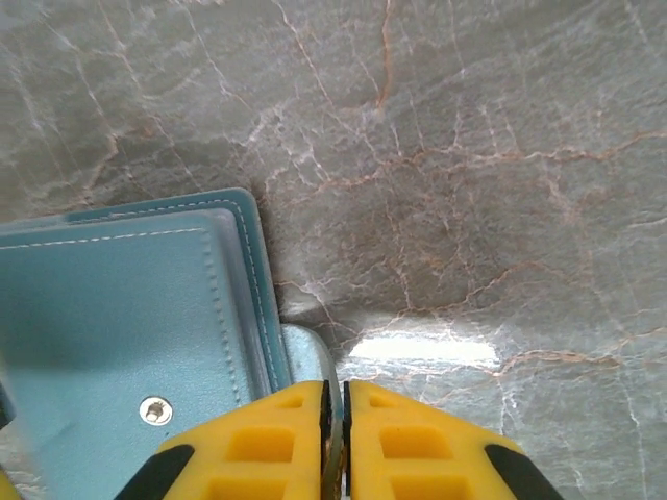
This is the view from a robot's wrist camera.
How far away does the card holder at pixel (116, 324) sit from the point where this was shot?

Around 10.2 centimeters.

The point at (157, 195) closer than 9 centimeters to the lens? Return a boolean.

False

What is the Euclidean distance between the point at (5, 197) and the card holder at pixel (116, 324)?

6.6 centimeters

